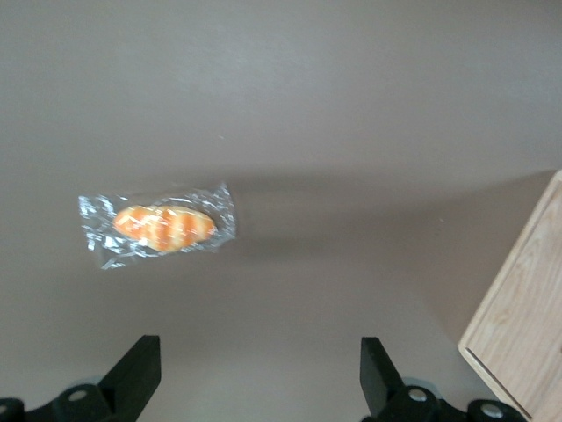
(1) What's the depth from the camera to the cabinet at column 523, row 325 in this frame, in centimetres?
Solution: Maybe 48.4 centimetres.
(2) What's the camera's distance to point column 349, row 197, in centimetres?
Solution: I'd estimate 49.9 centimetres.
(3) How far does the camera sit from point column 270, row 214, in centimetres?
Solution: I'd say 49.6 centimetres.
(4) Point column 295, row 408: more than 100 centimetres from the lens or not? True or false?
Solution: False
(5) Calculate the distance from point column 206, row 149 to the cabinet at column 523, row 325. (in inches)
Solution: It's about 20.1 inches.
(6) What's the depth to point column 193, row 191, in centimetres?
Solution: Maybe 47.2 centimetres.
